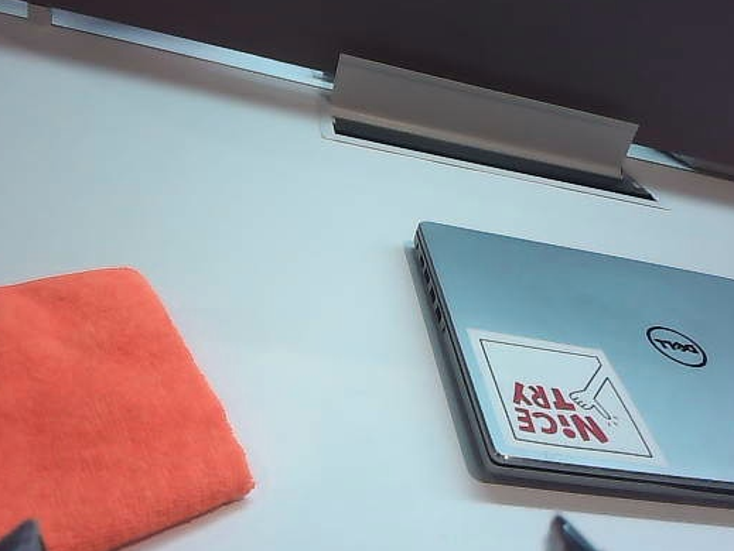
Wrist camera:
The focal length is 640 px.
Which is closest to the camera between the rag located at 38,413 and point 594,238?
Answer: The rag located at 38,413
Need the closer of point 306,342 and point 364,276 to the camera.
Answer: Point 306,342
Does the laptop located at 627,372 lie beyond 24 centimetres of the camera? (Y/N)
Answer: Y
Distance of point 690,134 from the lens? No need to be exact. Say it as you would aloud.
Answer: Eighty-four centimetres
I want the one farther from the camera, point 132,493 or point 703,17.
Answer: Point 703,17
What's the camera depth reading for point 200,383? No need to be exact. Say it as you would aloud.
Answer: Twenty-nine centimetres
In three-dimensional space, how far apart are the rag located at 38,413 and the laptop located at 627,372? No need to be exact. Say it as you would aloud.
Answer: Thirty-two centimetres
